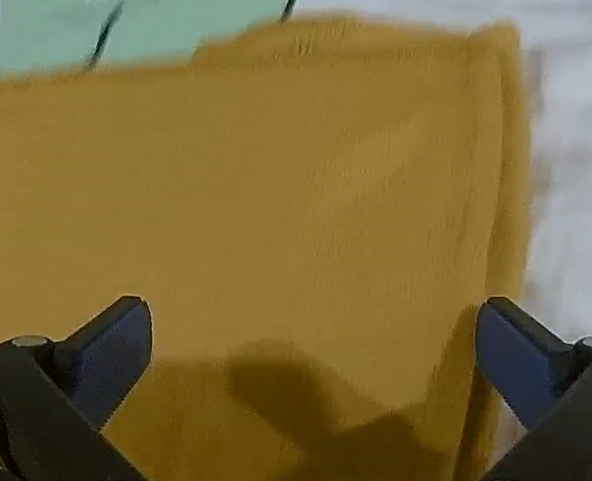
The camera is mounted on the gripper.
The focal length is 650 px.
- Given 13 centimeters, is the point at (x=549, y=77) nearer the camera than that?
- No.
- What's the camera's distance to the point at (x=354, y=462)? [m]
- 0.149 meters.
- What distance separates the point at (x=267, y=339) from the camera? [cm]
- 17.6 centimeters.
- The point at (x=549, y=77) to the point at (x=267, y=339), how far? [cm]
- 15.4 centimeters.
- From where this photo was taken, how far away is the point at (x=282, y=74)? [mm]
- 255 millimeters.
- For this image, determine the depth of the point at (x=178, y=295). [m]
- 0.192 meters.
